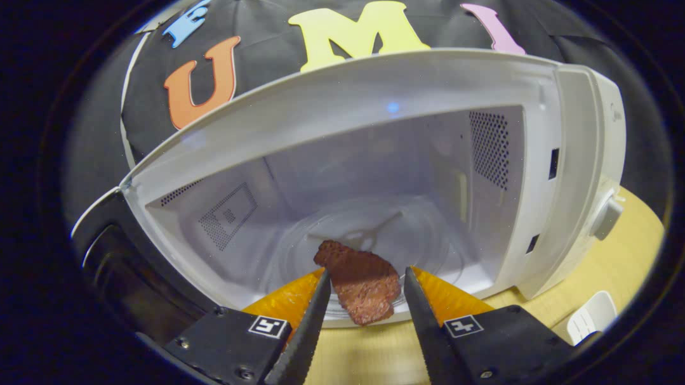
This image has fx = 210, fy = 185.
How far does the spot at <379, 283> lie from the point of view of this shot?
182 mm.
How far is the food at <361, 282> from me, looking through this camera?
186 mm.
How far is the food at <361, 282> from the spot at <379, 283>?
19 mm.
For this image, determine the depth of the spot at <359, 286>.
182 mm.
